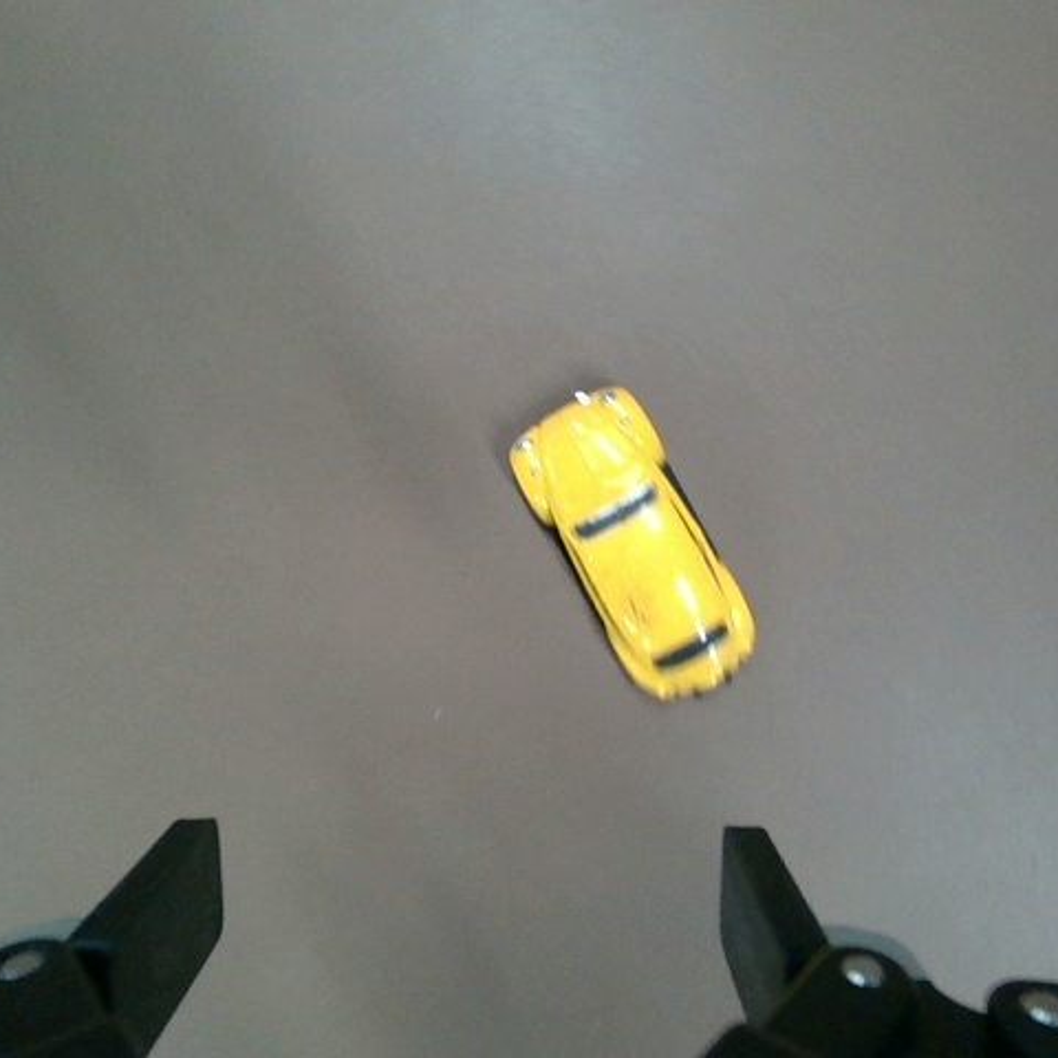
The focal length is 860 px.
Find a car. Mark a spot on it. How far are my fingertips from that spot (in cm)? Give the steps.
Where the fingertips would meet: pixel (478, 842), depth ≈ 16.4 cm
Car: pixel (629, 543), depth ≈ 26.5 cm
Ahead = object depth - fingertip depth = 26.5 - 16.4 = 10.1 cm
Right of the fingertips ≈ 4.0 cm
Down from the fingertips ≈ -5.6 cm
Straight-line distance = √(ahead² + right² + down²) = √(10.1² + 4.0² + (-5.6)²) = 12.2 cm
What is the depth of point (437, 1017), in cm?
31.3
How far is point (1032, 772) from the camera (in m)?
0.292
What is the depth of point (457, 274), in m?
0.287
